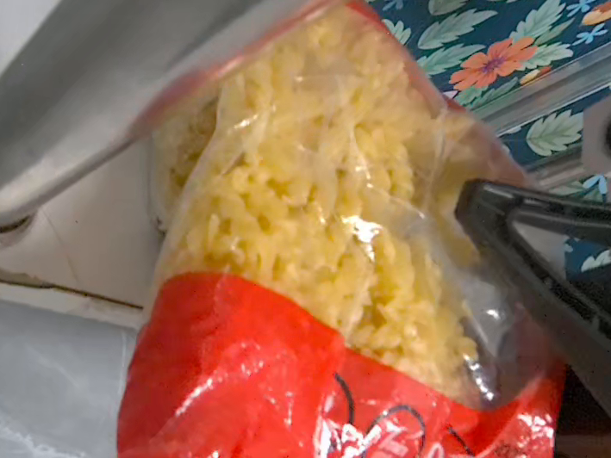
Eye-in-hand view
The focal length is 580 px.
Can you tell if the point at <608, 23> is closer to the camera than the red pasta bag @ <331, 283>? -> no
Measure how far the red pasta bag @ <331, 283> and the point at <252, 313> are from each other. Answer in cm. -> 2.8 cm
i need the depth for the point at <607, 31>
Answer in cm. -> 70.9 cm
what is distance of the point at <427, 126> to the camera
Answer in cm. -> 19.8 cm
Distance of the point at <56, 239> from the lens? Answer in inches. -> 5.7 in
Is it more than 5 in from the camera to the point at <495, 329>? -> yes
